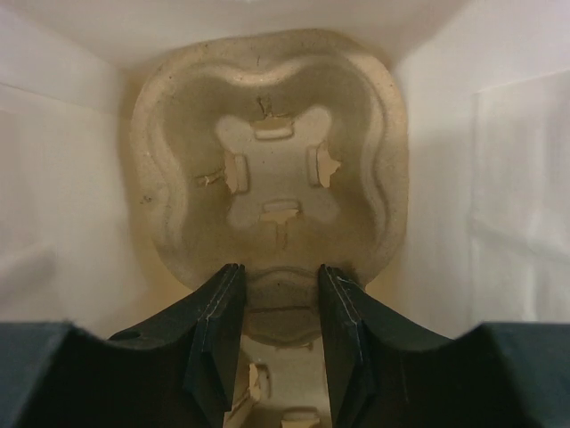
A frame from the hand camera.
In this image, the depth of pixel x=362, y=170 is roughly 0.13 m.
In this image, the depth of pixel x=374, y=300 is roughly 0.10 m.
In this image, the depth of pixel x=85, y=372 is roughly 0.04 m.
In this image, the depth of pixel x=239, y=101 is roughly 0.13 m.
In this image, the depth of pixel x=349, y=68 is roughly 0.12 m.
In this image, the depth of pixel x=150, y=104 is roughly 0.13 m.
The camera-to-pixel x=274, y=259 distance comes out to 0.14 m.
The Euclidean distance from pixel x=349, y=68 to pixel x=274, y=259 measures 0.07 m.
